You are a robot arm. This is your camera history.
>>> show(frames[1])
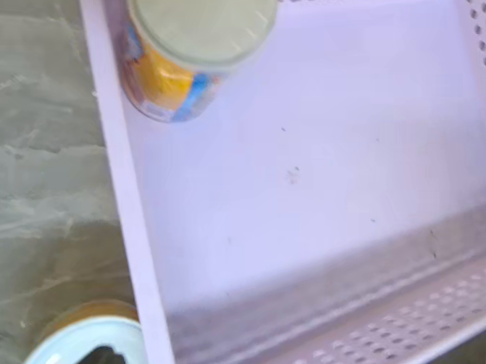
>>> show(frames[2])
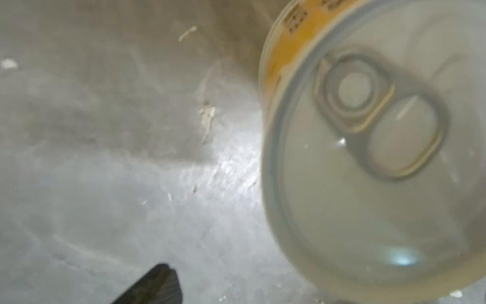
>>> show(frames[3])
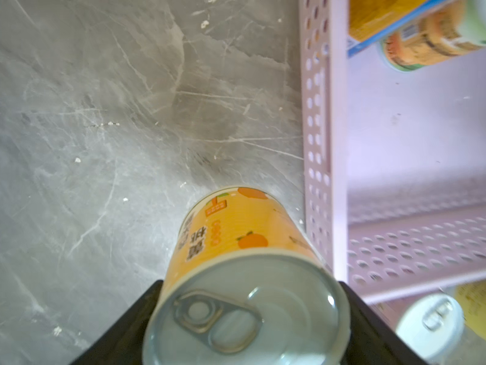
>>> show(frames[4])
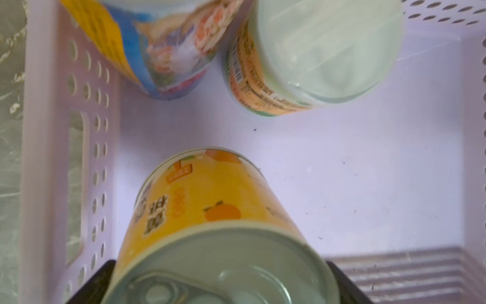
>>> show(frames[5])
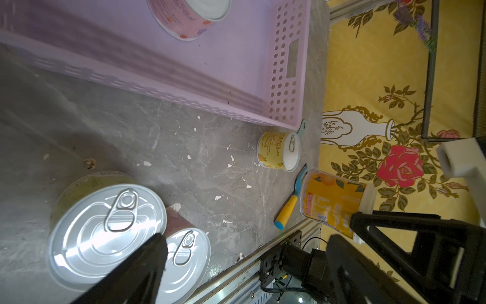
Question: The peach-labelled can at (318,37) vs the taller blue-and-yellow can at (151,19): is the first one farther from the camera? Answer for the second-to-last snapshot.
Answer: yes

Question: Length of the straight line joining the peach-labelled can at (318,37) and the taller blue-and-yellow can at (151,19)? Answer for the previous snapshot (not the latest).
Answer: 3.3 in or so.

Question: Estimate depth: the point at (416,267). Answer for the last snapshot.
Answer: It's roughly 5.6 in from the lens.

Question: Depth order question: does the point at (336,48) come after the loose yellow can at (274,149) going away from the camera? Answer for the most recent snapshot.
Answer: yes

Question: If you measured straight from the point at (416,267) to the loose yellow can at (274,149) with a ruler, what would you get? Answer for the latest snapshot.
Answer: It comes to 8.8 in.

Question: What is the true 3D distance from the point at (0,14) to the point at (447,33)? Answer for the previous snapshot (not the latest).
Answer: Straight line: 14.5 in.

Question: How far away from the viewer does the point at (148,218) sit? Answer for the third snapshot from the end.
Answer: Looks like 7.9 in.

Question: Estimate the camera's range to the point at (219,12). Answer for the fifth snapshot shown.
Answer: 7.6 in.

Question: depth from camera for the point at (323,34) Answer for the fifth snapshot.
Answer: Its depth is about 23.2 in.

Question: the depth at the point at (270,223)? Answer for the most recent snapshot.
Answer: The depth is 16.4 in.

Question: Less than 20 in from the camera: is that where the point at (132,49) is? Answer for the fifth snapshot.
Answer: yes

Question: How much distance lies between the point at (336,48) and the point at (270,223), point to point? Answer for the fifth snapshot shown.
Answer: 26.9 in

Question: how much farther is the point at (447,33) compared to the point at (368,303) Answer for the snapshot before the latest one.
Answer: Close to 6.8 in.

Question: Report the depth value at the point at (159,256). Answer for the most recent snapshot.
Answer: Depth: 3.7 in.

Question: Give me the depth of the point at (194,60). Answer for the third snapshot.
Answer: Around 7.1 in.

